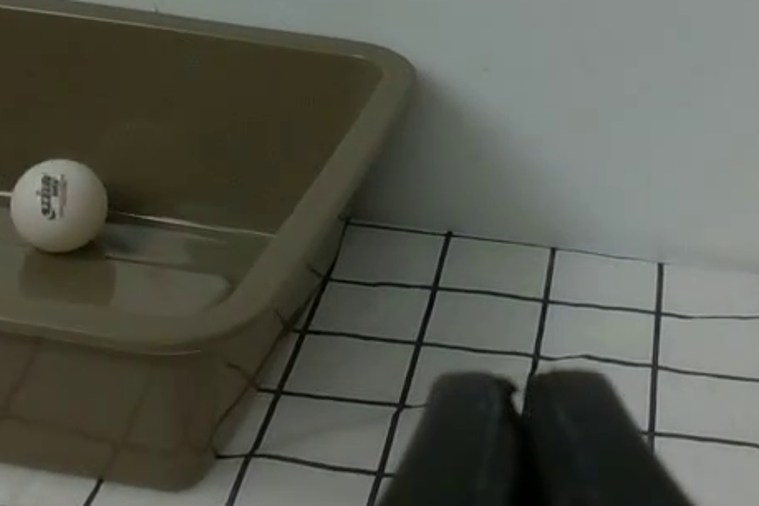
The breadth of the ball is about 0.040 m.
